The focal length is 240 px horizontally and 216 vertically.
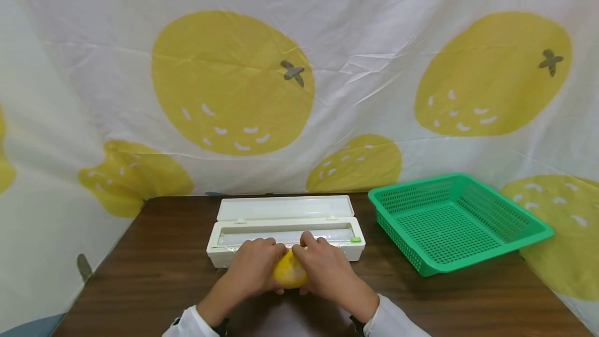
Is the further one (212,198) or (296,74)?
(212,198)

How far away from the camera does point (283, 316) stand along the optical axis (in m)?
0.493

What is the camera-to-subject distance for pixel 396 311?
361 mm

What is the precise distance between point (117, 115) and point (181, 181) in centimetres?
23.9

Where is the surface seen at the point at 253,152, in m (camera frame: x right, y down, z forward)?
(-0.125, -0.046, 0.596)

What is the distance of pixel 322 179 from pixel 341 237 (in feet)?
0.724

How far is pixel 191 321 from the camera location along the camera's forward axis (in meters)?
0.336

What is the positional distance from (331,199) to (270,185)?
0.192 m

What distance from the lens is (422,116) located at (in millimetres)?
656

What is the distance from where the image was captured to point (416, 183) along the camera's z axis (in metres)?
0.696

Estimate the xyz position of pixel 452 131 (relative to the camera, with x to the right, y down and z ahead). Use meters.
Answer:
(0.427, -0.119, 0.691)

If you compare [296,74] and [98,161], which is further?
[98,161]

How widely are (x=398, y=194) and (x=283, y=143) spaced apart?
0.360m

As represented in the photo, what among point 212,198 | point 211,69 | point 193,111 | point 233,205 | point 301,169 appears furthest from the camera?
point 212,198

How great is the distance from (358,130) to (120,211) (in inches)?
25.40

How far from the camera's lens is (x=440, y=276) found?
54.6 cm

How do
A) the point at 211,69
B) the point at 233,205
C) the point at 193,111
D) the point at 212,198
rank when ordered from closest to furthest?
1. the point at 211,69
2. the point at 193,111
3. the point at 233,205
4. the point at 212,198

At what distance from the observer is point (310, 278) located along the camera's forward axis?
0.410 metres

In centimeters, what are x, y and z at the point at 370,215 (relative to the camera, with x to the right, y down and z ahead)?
(19.9, 15.3, 71.6)

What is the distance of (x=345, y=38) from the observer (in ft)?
1.477

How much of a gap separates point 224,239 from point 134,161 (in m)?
0.323

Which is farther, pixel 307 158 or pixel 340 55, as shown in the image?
pixel 307 158

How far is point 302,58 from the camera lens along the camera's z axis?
0.457 m
